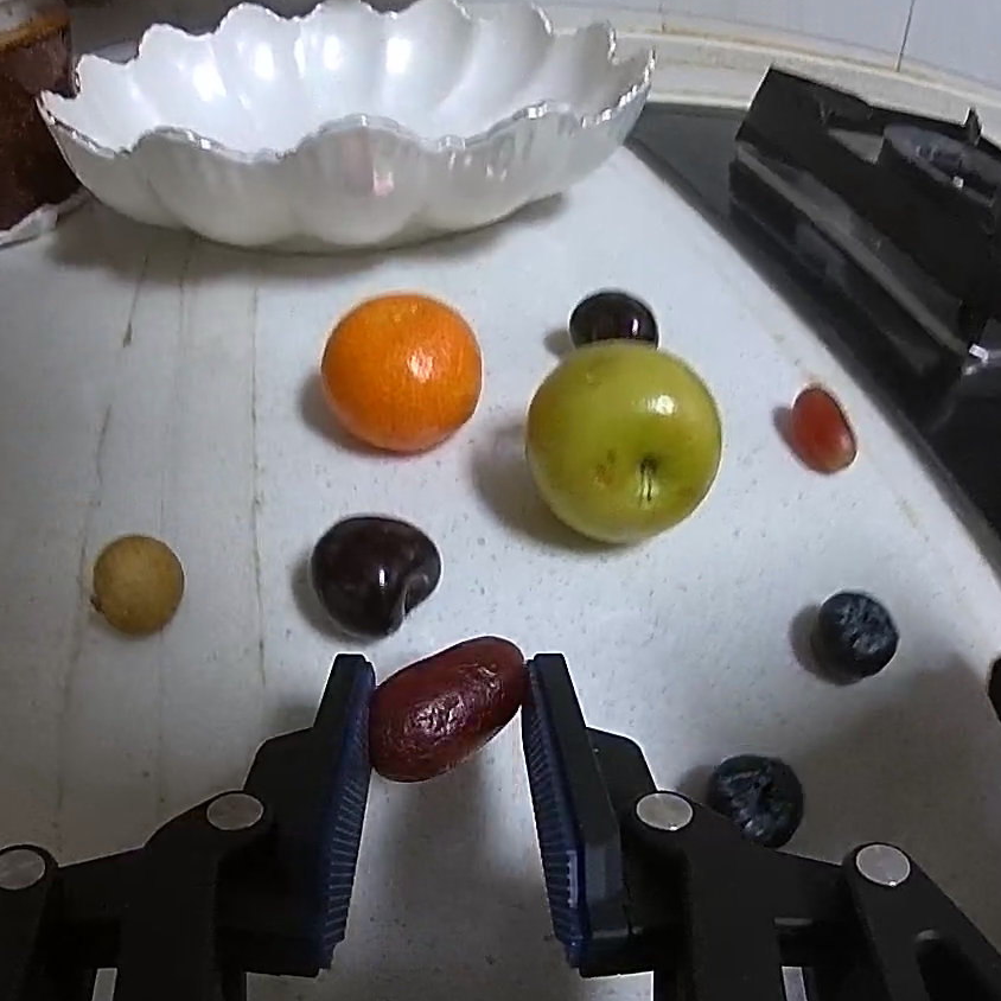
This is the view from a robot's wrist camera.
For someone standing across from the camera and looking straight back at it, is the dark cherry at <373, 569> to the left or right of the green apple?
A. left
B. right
B

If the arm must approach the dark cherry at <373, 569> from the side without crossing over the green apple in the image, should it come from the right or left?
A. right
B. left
B

